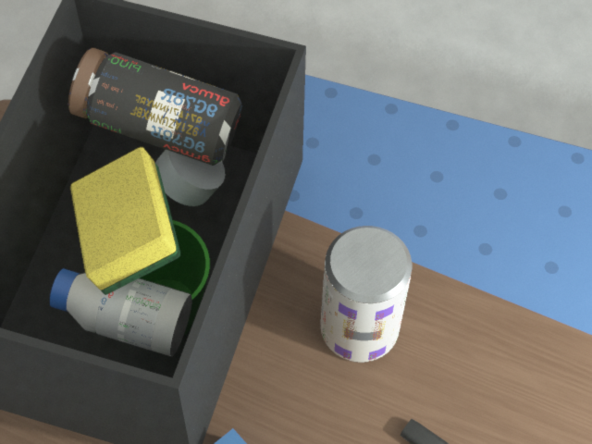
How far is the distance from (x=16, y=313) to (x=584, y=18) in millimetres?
1420

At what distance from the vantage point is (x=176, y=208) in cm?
107.1

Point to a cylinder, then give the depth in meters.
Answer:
[189, 178], 0.970 meters

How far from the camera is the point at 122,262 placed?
0.86 m

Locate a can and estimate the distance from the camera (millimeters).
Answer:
(364, 292), 901 millimeters

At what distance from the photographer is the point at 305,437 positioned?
973 millimetres

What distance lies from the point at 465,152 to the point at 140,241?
372 millimetres

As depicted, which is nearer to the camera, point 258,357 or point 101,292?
point 101,292

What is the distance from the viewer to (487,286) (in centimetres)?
104.3

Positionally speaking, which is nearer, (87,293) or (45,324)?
(87,293)

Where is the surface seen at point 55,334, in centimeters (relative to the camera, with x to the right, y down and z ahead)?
(-20.1, 9.4, 101.1)

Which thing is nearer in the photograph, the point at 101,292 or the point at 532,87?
the point at 101,292

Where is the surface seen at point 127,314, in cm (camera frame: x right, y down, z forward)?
(-12.3, 6.7, 88.4)

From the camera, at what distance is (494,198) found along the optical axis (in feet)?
3.56

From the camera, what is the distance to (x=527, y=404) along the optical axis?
3.244 ft

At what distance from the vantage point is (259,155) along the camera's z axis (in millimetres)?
902

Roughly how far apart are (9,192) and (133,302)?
0.15 meters

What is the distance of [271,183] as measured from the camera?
0.96 meters

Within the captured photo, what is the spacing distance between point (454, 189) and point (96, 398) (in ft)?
1.28
